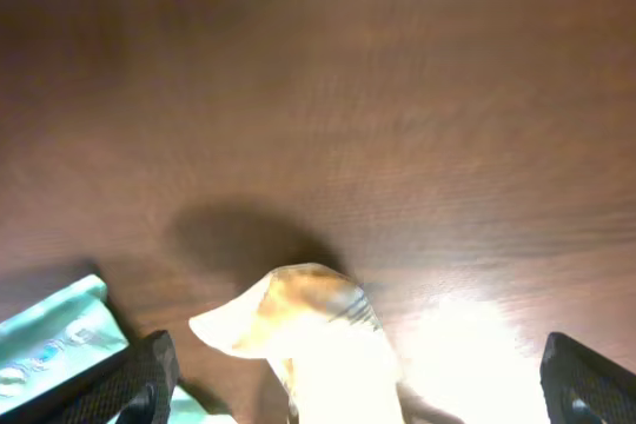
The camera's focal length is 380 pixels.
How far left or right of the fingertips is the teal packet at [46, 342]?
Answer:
Best guess: 5.7 inches to the left.
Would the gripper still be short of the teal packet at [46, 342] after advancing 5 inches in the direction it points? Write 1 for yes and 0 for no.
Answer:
0
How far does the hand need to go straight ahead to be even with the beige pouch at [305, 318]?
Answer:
Something like 2.5 inches.
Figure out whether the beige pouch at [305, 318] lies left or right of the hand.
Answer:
left
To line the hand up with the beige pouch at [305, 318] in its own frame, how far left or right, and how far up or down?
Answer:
Move the gripper 1.0 inches to the left and 1.7 inches down.
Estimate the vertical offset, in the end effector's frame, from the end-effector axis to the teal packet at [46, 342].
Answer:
The gripper should go 2.2 inches down.
